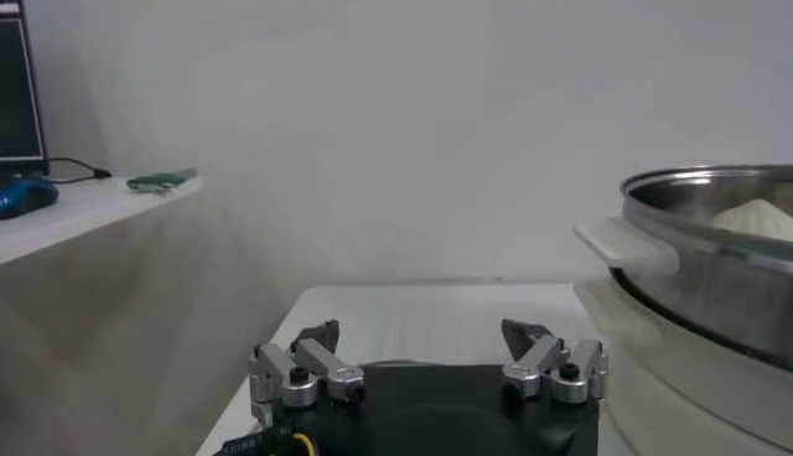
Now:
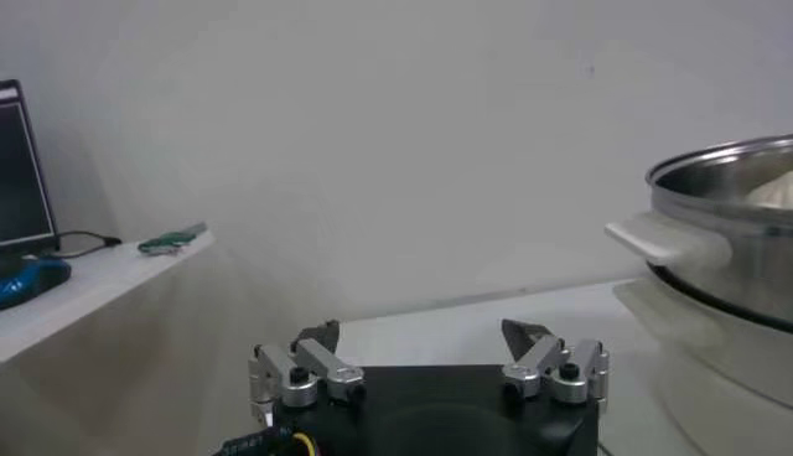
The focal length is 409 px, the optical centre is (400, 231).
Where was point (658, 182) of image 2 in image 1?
[631, 193]
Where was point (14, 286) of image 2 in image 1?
[1, 202]
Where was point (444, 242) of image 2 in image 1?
[428, 221]
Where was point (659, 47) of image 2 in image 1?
[665, 62]
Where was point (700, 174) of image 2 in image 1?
[673, 191]
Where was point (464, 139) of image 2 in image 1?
[462, 123]
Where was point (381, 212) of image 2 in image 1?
[371, 183]
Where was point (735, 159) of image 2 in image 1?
[705, 181]
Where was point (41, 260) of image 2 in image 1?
[30, 181]
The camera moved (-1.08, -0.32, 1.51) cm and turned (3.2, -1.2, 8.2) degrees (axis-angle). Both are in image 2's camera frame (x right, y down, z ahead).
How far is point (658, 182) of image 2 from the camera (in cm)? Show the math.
Match in image 1: (631, 193)
Lens distortion: small
Without the rotation = (631, 193) rotated by (-3.2, 1.2, -8.2) degrees = (635, 182)
Disparity in x = 635 − 658 = -23 px
Pixels from centre = 635 − 400 = 235 px
Depth = (focal length × move right − pixels from centre × move ahead) ÷ disparity = (409 × (-1.08) − 235 × 1.51) ÷ (-23) = (-441.72 − 354.85) ÷ (-23) = -796.57 ÷ (-23) = 34.6 cm
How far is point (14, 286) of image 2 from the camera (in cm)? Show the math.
Match in image 1: (1, 202)
Lens distortion: small
Without the rotation = (1, 202) rotated by (-3.2, 1.2, -8.2) degrees = (18, 281)
Disparity in y = 281 − 286 = -5 px, too small to triangulate
Estimated depth ≈ 37.2 cm
